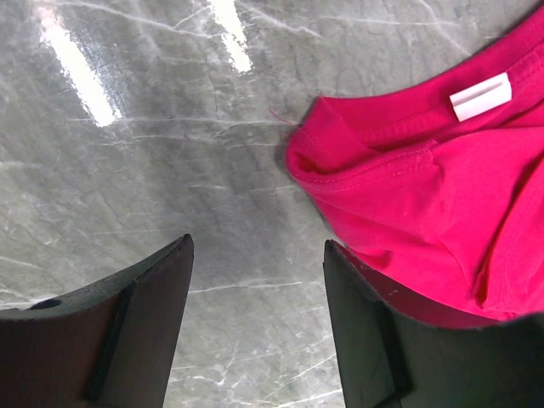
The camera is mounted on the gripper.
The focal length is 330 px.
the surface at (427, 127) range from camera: 187 mm
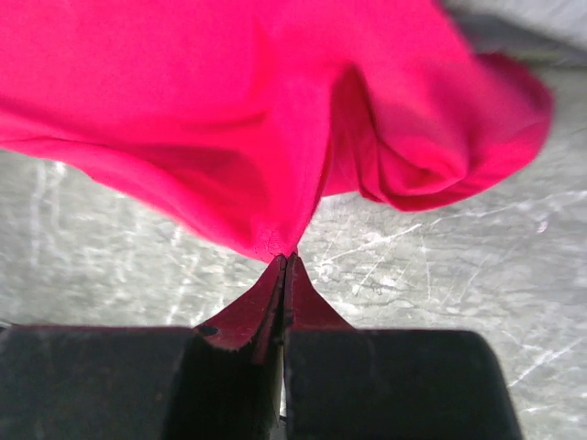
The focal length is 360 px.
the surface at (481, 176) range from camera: 243 mm
